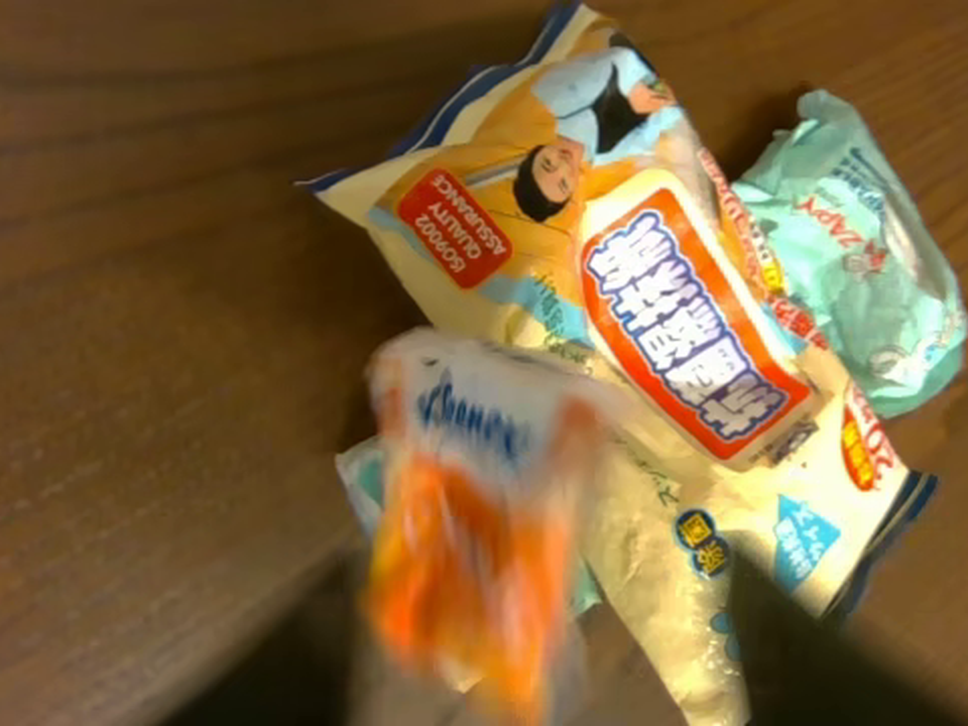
Horizontal and vertical move so the jaws point at the green packet at pixel x=823, y=194 (cm)?
11.2 centimeters right, 2.6 centimeters up
How far does the hand have to reach forward to get level with the green packet at pixel x=823, y=194 (cm)?
18.0 centimeters
